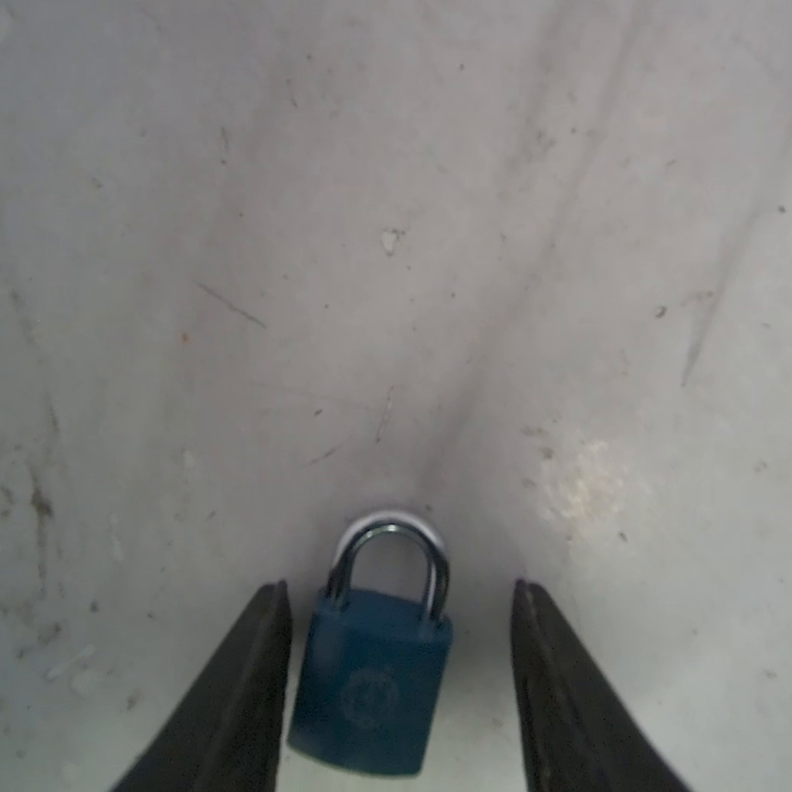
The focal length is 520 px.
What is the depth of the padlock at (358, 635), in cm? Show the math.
True size ≈ 2.4 cm
Edges: (311, 624), (446, 657)
Size in pixels = √((446 - 311)² + (657 - 624)²) = 139 px
Depth = focal length × true size / size in pixels = 520 × 2.4 / 139 = 9.0 cm
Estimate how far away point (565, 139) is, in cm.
9.1
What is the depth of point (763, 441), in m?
0.094
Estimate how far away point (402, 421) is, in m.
0.095
